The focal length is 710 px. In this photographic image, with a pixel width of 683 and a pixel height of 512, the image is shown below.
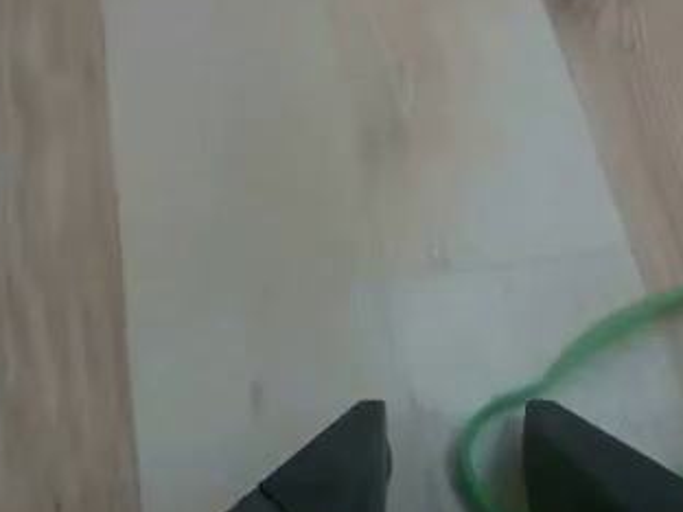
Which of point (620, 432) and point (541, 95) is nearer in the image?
point (620, 432)

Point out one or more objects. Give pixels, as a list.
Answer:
- green rubber band [673,381]

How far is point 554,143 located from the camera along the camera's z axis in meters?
0.133

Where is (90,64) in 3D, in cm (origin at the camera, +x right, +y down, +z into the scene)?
(-4.7, -3.6, 14.1)

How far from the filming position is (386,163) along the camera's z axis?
0.132 meters

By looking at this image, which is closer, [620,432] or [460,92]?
[620,432]

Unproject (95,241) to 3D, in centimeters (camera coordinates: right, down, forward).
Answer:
(-4.2, -0.2, 12.6)

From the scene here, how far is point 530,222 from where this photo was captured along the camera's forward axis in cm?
12.6

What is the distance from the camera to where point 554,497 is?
0.286 ft

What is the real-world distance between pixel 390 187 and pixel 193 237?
1.41 inches

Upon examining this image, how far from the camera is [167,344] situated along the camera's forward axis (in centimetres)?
11.8

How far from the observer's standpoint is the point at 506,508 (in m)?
0.106

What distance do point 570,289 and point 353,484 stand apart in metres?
0.063

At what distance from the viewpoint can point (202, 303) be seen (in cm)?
12.1

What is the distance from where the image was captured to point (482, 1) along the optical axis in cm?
14.7

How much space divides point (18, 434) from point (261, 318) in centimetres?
4.2

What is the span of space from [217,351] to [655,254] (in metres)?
0.078
